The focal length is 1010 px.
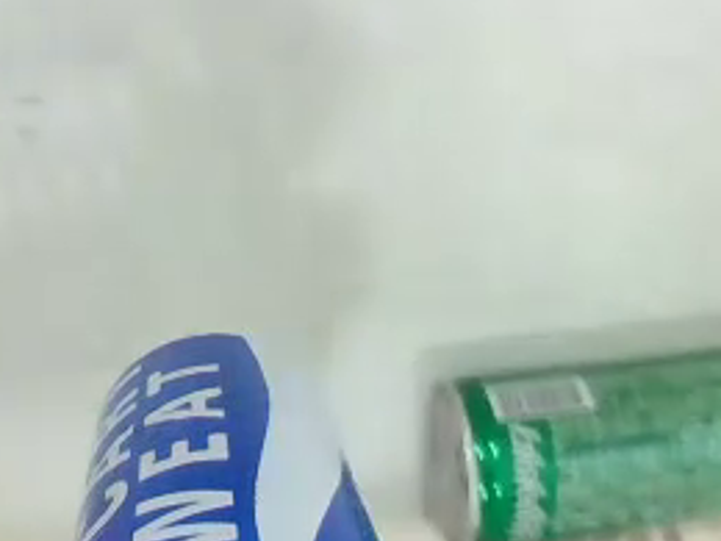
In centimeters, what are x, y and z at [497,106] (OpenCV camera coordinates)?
(4.1, -4.8, 29.5)

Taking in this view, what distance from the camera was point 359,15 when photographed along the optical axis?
0.28m

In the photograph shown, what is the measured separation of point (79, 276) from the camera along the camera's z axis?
0.935 feet

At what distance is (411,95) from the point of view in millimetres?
290

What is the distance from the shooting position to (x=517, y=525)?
0.28m

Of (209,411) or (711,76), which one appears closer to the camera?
(209,411)

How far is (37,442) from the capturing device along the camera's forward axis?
0.963ft

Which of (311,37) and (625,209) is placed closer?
(311,37)

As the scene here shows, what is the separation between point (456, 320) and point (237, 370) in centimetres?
14.2

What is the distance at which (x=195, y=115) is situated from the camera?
28.1 cm

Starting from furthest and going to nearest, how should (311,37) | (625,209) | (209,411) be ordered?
(625,209) → (311,37) → (209,411)

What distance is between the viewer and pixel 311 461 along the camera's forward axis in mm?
147

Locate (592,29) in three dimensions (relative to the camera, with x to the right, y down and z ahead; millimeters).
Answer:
(71, -73, 295)

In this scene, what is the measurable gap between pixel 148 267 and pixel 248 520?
172 mm

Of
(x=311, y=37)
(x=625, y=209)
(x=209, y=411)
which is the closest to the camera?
(x=209, y=411)

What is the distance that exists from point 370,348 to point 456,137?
0.07 metres

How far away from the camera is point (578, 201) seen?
30.5cm

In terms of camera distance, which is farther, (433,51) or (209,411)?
(433,51)

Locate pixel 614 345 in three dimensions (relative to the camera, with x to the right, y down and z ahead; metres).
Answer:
(0.082, 0.022, 0.317)

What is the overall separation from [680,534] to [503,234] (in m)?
0.11

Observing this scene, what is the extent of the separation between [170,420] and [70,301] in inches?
5.52

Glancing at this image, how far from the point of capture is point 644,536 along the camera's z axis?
300 millimetres

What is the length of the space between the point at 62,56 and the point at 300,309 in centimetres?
10.1
